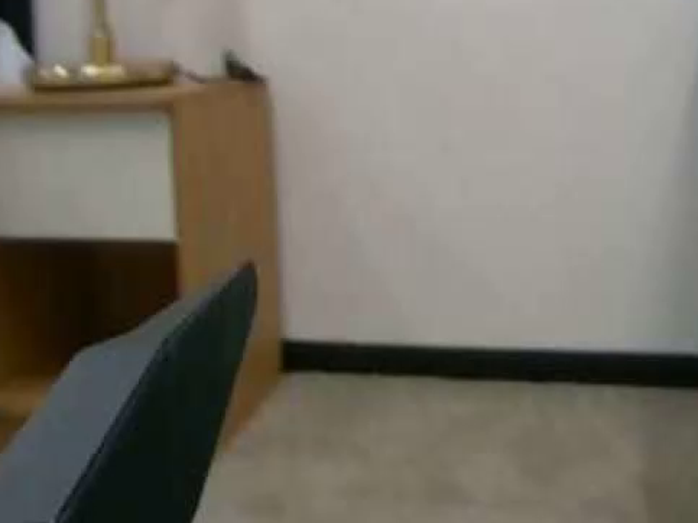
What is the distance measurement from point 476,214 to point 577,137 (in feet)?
0.699

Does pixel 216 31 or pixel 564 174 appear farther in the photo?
pixel 216 31

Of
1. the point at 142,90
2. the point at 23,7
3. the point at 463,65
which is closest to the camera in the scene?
the point at 142,90

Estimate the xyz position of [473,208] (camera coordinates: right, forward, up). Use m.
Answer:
(0.229, 1.291, 0.073)

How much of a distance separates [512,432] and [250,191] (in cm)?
54.7

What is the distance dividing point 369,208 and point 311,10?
0.967 feet

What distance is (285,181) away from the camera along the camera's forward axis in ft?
4.583

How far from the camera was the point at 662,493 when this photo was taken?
97.5cm

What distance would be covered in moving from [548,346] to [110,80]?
2.654 ft

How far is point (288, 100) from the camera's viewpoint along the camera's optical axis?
4.482 feet

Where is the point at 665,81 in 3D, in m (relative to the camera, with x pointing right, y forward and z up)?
(0.544, 1.142, 0.232)

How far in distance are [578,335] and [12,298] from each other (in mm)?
979

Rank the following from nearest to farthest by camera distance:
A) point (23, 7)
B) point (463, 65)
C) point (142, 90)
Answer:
1. point (142, 90)
2. point (463, 65)
3. point (23, 7)

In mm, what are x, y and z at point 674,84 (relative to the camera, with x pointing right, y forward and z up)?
(558, 1138, 228)

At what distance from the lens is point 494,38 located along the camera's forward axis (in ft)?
4.012

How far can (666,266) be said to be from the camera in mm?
1198

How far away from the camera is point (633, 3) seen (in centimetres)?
113.6

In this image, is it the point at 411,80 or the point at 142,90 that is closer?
the point at 142,90

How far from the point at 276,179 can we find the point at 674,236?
743mm

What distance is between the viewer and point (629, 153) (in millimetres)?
1183

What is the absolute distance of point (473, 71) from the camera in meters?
1.246

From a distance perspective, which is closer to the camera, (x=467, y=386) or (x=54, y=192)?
(x=54, y=192)

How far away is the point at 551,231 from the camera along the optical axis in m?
1.253
